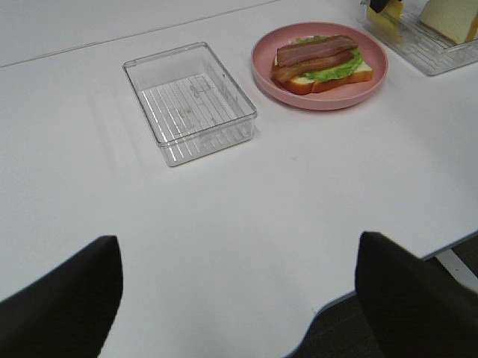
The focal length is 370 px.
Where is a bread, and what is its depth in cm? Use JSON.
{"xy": [453, 18], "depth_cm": 61.8}
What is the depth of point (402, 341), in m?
0.093
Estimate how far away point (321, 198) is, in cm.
43.7
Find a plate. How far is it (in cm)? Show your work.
Position in the image: (349, 95)
Endpoints: (251, 61), (387, 70)
Size in pixels = √((387 − 251)² + (70 − 61)²) = 136 px
Physical size ≈ 20.6 cm
Distance = focal length × physical size / size in pixels = 370 × 20.6 / 136 = 56.0 cm
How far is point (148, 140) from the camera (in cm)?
50.9
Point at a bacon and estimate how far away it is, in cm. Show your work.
Position in the image: (293, 54)
Endpoints: (277, 58), (353, 39)
Size in pixels = √((353 − 277)² + (58 − 39)²) = 78 px
Physical size ≈ 12.2 cm
Distance = focal length × physical size / size in pixels = 370 × 12.2 / 78 = 57.9 cm
